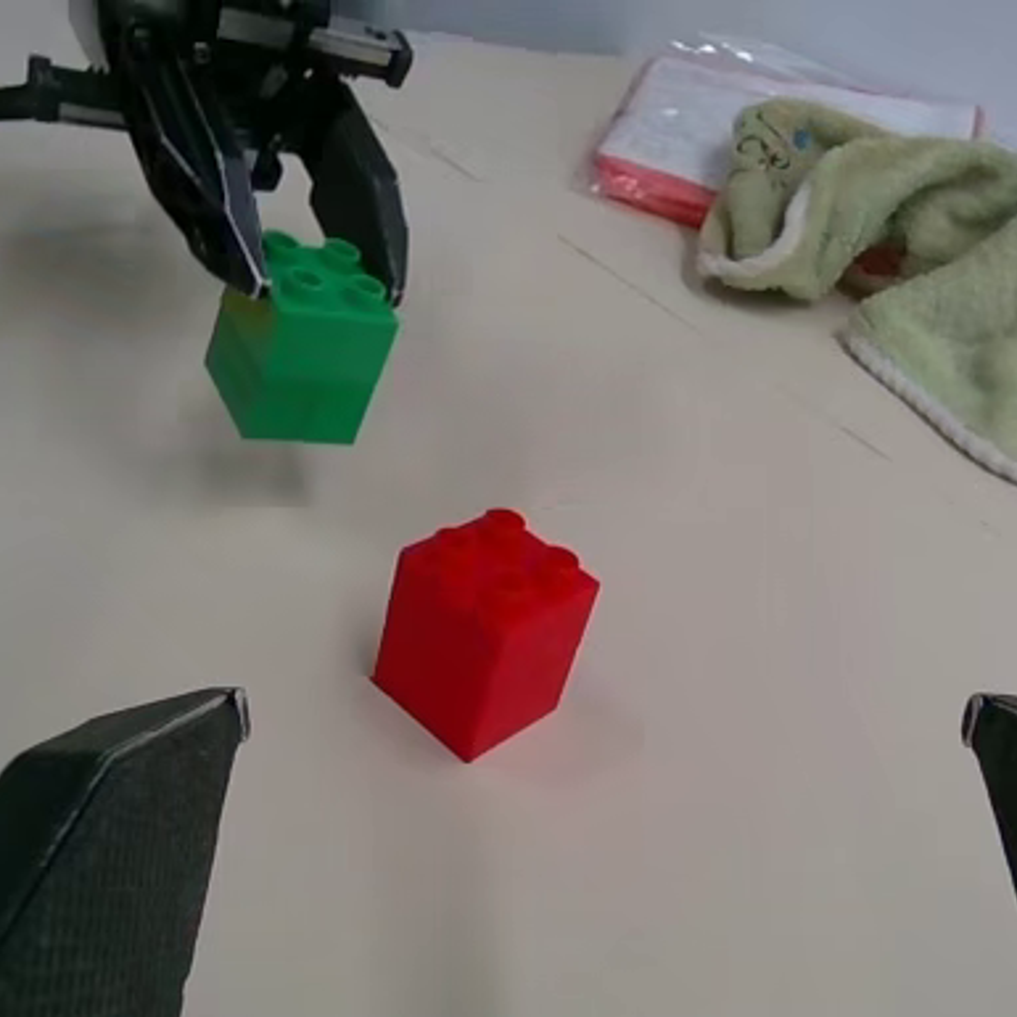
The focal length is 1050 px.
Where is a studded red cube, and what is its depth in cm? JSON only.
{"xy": [490, 606], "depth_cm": 20.7}
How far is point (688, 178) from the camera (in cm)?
58.6
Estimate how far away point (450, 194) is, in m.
0.518
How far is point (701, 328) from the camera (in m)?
0.467
